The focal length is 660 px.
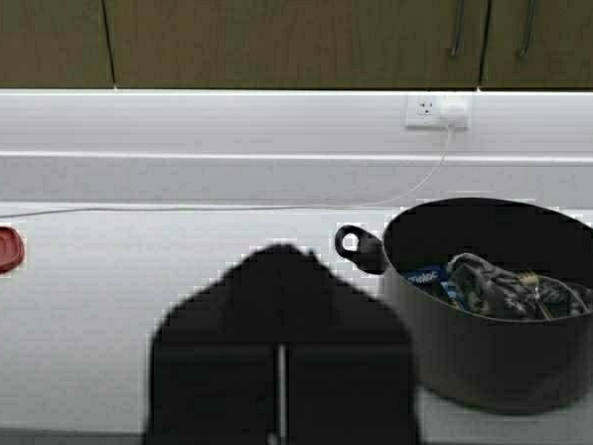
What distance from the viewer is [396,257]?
2.768 feet

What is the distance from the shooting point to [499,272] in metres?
0.821

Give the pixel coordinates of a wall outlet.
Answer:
(434, 110)

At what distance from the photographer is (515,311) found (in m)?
0.756

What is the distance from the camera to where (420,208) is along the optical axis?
2.788 feet

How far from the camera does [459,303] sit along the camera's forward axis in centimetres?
79.8

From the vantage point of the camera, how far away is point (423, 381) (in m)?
0.715

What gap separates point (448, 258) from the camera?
0.885 m
